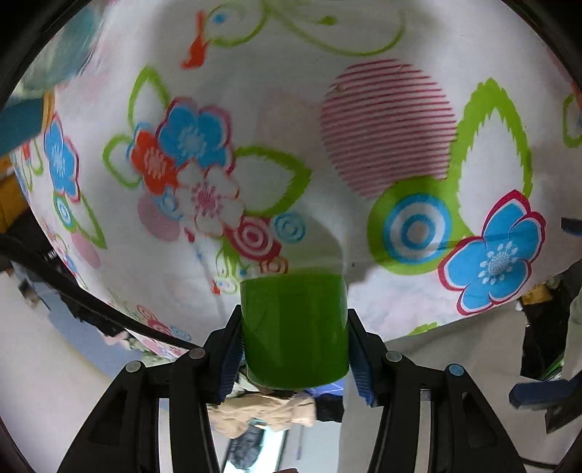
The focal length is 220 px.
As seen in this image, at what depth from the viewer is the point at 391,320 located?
0.14 m

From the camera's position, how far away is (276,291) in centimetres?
8.2

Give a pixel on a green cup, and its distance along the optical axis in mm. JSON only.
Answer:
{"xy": [294, 327], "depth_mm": 80}

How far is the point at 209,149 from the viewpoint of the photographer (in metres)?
0.09

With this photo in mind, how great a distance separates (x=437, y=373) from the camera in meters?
0.06

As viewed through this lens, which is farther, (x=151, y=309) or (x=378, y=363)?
(x=151, y=309)

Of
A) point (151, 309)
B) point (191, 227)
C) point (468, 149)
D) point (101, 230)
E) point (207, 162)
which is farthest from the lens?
point (151, 309)

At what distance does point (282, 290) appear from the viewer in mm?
82

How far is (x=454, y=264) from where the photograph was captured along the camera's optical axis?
10.1 cm

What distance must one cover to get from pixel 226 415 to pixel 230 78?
1376 mm

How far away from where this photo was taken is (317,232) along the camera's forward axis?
107mm

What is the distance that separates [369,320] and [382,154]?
0.11 m

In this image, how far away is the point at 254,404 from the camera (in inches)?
35.65

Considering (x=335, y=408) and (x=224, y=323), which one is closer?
(x=224, y=323)

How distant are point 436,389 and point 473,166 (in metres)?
0.09

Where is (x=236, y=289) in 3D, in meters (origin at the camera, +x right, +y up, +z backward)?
(-0.038, -0.024, -0.147)

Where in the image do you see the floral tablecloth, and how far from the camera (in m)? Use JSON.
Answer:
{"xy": [291, 127], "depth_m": 0.078}

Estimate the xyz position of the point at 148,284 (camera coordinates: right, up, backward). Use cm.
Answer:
(-13.3, -2.8, -17.3)
